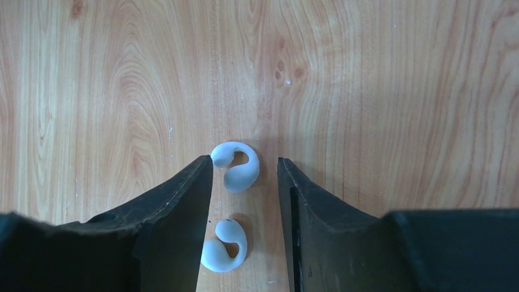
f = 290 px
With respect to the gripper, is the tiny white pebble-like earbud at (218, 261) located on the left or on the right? Left.
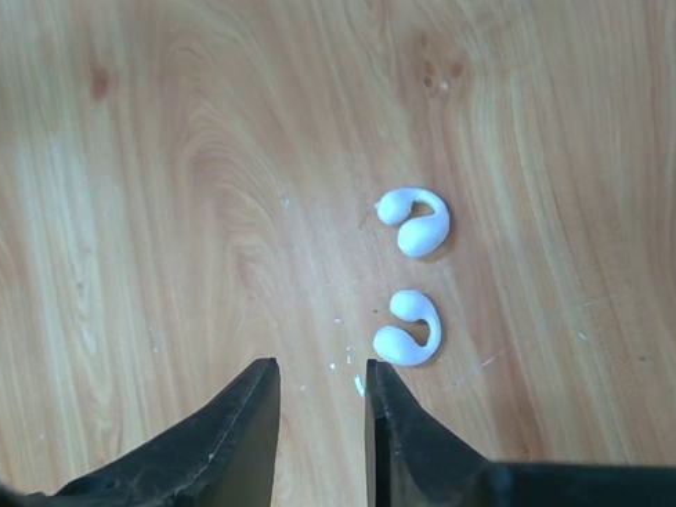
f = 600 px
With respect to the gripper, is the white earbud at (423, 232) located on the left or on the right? Right.
